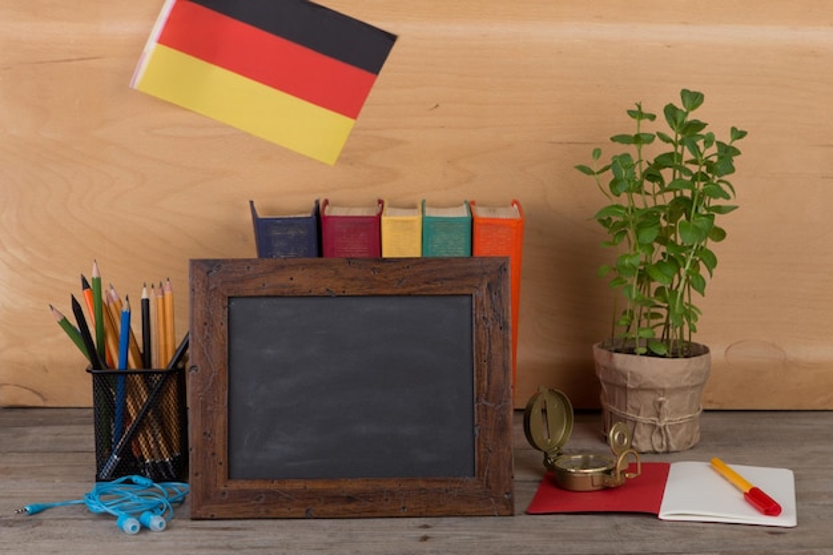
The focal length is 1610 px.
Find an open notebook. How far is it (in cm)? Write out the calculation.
Location: (679, 494)
Opposite edges: (532, 499), (793, 494)
Apparent span = sqrt((793 - 532)^2 + (499 - 494)^2) = 261 px
True span ≈ 22.4 cm
Depth = focal length * true span / apparent span = 1610 * 22.4 / 261 = 138.2 cm
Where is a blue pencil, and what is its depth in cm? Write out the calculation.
Location: (121, 366)
Opposite edges: (117, 442), (127, 298)
Apparent span = sqrt((127 - 117)^2 + (442 - 298)^2) = 144 px
True span ≈ 12.9 cm
Depth = focal length * true span / apparent span = 1610 * 12.9 / 144 = 144.2 cm
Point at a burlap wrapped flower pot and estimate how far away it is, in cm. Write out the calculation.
Location: (654, 397)
Opposite edges: (596, 368), (699, 419)
Apparent span = sqrt((699 - 596)^2 + (419 - 368)^2) = 115 px
True span ≈ 10.8 cm
Depth = focal length * true span / apparent span = 1610 * 10.8 / 115 = 151.2 cm
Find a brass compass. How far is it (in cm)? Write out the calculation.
Location: (576, 466)
Opposite edges: (526, 409), (624, 481)
Apparent span = sqrt((624 - 526)^2 + (481 - 409)^2) = 122 px
True span ≈ 10.9 cm
Depth = focal length * true span / apparent span = 1610 * 10.9 / 122 = 143.8 cm
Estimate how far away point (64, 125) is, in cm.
165.2
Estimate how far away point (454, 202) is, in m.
1.663
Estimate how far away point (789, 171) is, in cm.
166.5
